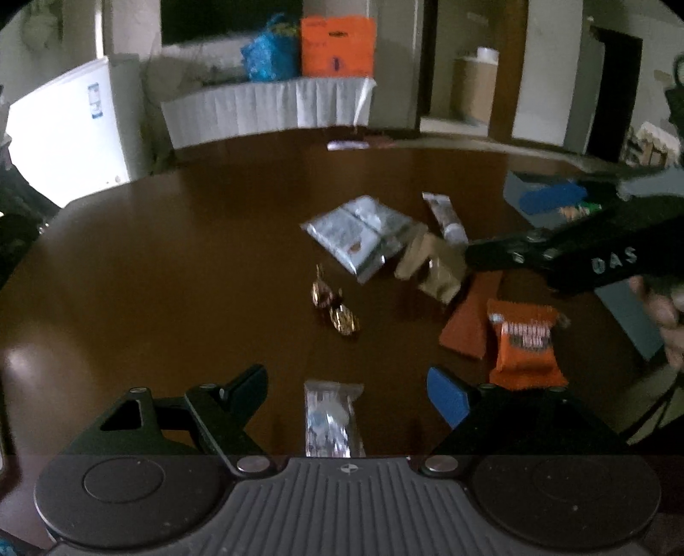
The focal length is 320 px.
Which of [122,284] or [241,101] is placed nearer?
[122,284]

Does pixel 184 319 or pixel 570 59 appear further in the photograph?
pixel 570 59

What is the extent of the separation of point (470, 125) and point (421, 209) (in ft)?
11.676

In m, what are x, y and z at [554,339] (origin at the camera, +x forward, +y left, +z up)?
(0.224, -0.172, -0.042)

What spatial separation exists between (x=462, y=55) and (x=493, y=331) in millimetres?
4330

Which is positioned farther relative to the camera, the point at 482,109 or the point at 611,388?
the point at 482,109

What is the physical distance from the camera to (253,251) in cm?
31.0

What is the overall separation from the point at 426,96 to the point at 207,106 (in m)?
2.867

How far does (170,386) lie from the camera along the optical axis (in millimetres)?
193

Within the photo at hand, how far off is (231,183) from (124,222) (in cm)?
17.3

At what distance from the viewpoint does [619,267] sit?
10.2 cm

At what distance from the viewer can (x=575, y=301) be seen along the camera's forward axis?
25.8 centimetres

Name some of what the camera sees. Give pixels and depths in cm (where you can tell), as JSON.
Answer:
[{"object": "grey box", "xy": [518, 193]}, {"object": "clear silvery packet", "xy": [334, 417]}, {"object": "orange packet", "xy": [526, 342], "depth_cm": 19.2}, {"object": "tan packet", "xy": [436, 265], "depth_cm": 24.4}, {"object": "dark brown table", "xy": [171, 265], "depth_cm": 29.3}, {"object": "flat red-brown packet", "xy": [470, 319], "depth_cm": 23.4}]

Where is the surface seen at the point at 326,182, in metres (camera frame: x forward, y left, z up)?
(0.435, 0.027, 0.149)

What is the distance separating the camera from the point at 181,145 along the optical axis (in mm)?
1659

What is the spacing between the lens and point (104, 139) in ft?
4.203

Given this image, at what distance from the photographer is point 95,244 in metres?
0.333

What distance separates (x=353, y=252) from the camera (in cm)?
28.2
